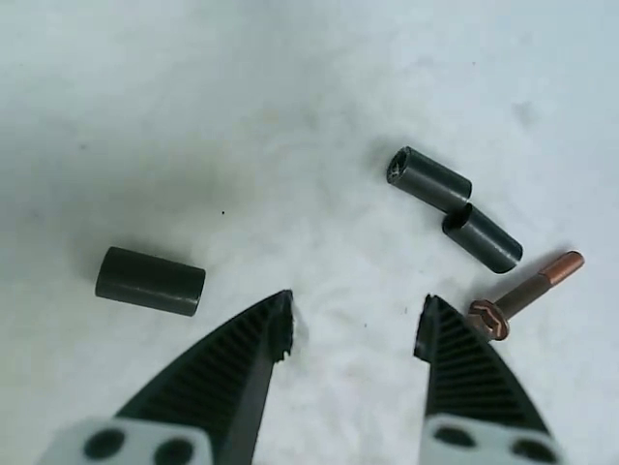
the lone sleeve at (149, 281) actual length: 3.3 cm
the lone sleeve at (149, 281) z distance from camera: 14.5 cm
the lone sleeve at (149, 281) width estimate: 1.7 cm
